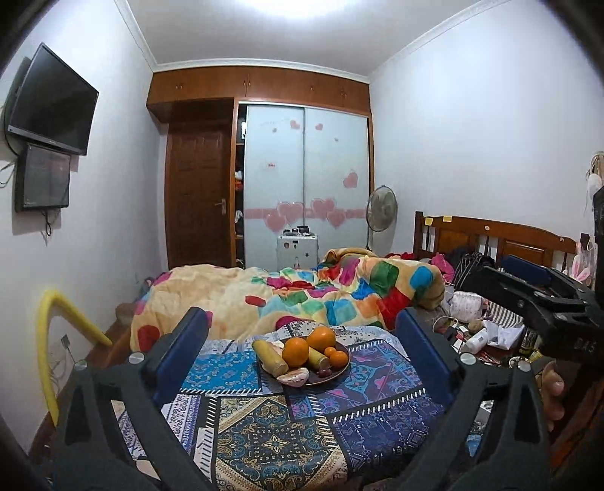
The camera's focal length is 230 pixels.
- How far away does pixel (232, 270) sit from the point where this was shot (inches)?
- Somewhere near 46.4 in.
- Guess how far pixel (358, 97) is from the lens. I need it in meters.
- Its depth is about 2.295 m.
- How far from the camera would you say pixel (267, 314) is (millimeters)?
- Roughly 722 mm from the viewpoint.
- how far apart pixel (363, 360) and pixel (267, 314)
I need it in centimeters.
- Just about 36.3 cm.
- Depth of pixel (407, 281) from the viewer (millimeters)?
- About 824 mm from the camera.
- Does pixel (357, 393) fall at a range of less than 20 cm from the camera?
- nope
